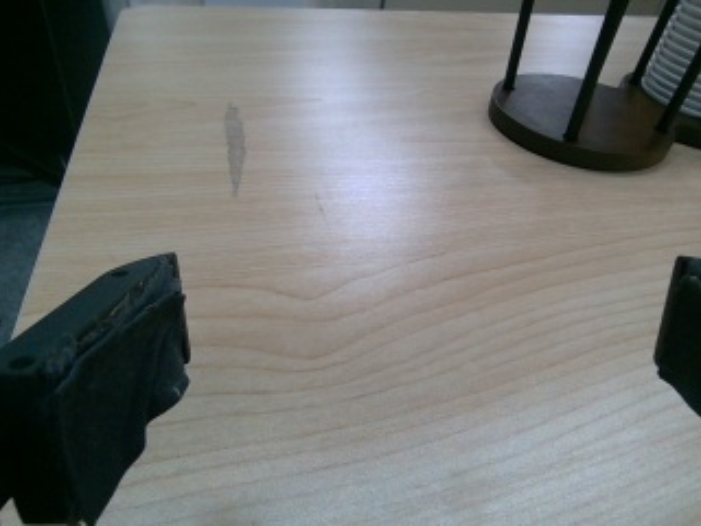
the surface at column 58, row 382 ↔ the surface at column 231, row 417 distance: 8 cm.
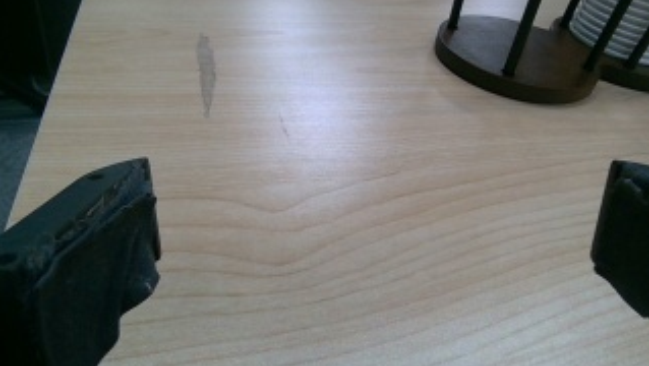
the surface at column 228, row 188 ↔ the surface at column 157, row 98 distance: 7 cm.
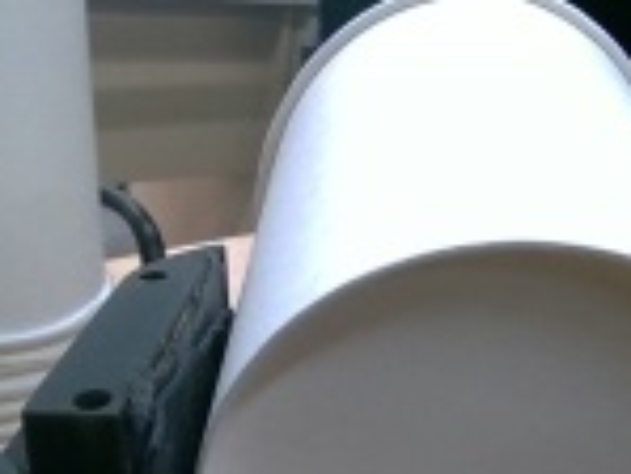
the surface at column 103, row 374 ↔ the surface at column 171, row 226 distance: 228 cm.
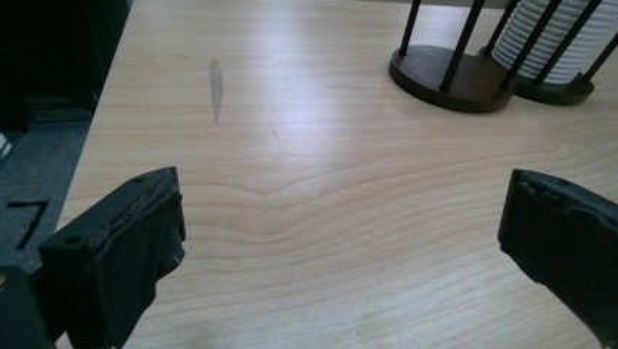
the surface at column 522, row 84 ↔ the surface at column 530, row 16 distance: 6 cm.
